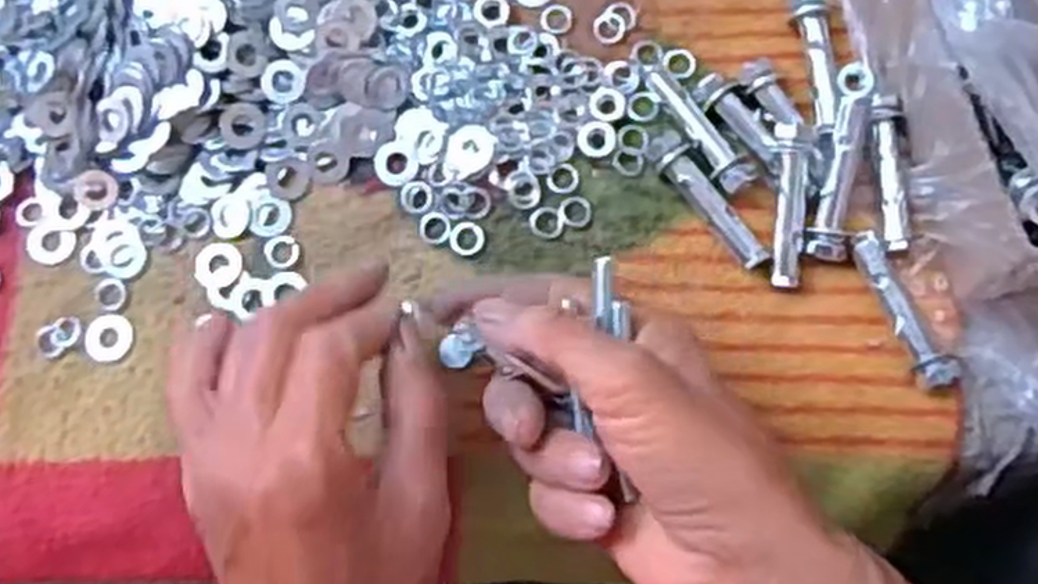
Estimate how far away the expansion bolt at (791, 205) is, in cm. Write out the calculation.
Endpoints: (798, 122), (783, 291)
Real span ≈ 5.9 cm
Span in the image = √((798 - 783)² + (291 - 122)²) = 170 px
Focal length ≈ 1100 px
Depth = focal length × real span / span in the image = 1100 × 5.9 / 170 = 38.2 cm
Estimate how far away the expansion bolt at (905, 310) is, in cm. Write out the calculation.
Endpoints: (861, 230), (947, 389)
Real span ≈ 6.1 cm
Span in the image = √((947 - 861)² + (389 - 230)²) = 181 px
Depth = focal length × real span / span in the image = 1100 × 6.1 / 181 = 37.1 cm
